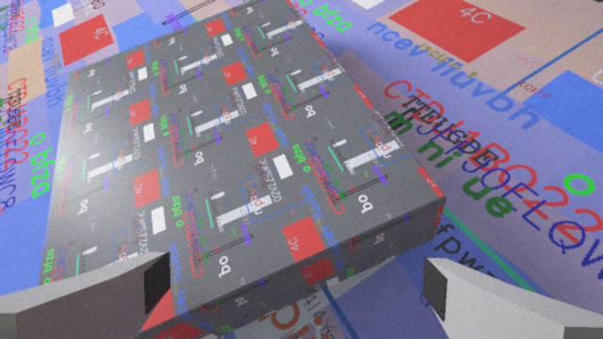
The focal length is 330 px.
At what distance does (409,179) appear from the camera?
0.465 feet

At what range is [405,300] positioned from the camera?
0.15 m

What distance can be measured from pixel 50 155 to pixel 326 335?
25.7 centimetres

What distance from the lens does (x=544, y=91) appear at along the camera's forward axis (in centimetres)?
20.6

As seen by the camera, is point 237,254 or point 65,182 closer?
point 237,254

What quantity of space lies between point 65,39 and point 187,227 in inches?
14.61

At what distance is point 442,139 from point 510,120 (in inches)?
1.63

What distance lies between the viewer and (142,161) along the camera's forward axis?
0.18 meters

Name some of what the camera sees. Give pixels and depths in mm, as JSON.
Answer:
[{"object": "box", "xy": [231, 171], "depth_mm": 164}]

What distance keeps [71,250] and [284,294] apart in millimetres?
102

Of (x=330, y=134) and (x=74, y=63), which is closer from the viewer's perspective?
(x=330, y=134)

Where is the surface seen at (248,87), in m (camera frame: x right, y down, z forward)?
(-0.032, -0.049, 0.200)

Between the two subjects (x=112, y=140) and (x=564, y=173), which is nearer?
(x=564, y=173)

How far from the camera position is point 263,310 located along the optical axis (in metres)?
0.15

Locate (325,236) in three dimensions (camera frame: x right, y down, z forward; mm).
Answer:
(10, 27, 134)

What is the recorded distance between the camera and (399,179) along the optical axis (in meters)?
0.14

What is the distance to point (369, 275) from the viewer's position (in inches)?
6.41

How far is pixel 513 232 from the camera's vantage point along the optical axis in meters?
0.16
